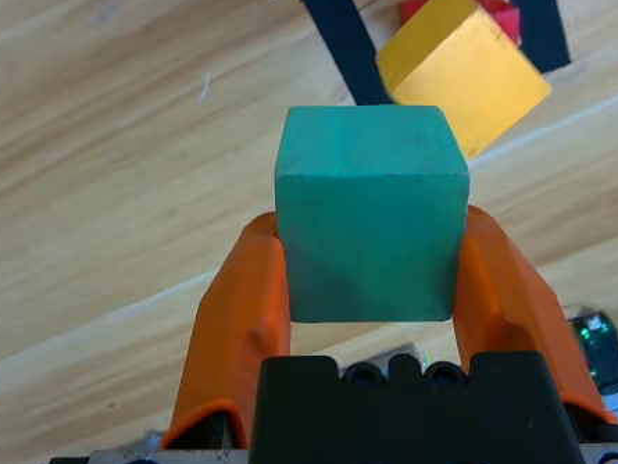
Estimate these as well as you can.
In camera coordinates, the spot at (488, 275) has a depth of 107 mm.
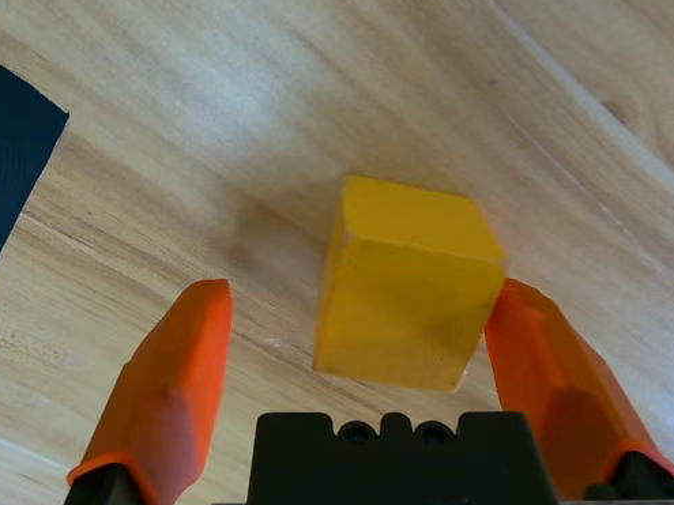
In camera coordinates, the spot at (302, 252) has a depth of 162 mm.
